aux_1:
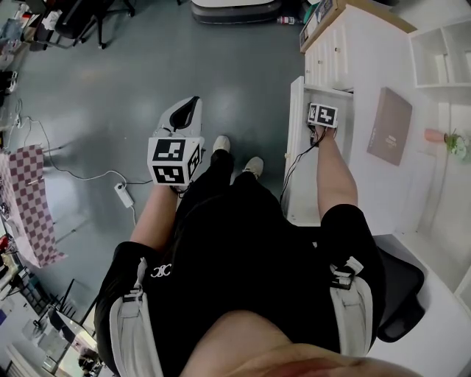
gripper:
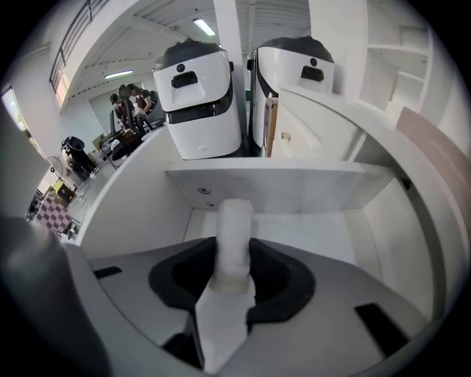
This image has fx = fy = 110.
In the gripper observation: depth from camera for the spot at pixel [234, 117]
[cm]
78.5 cm from the camera.
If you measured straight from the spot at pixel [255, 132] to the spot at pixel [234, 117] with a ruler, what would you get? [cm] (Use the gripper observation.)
The distance is about 27.0 cm.
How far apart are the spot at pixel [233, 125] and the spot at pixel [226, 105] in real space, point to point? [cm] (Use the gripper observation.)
roughly 16.8 cm
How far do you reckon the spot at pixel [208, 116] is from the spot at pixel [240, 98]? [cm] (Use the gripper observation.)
Looks like 61.6 cm.
